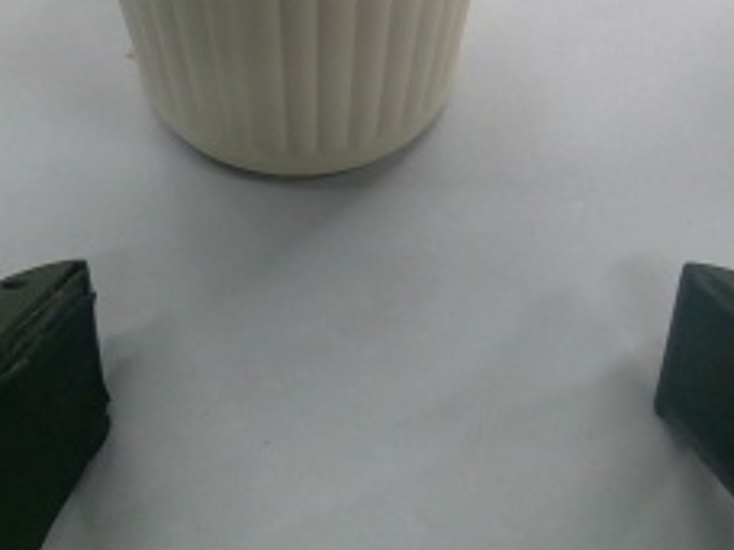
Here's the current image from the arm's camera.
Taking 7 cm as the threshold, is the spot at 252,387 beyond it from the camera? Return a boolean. True
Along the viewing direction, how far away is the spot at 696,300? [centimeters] 8.8 cm
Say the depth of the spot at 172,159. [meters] 0.120 m
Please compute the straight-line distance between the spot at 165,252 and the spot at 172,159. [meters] 0.018 m
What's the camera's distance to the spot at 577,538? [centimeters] 9.5 cm
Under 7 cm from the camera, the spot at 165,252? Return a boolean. False
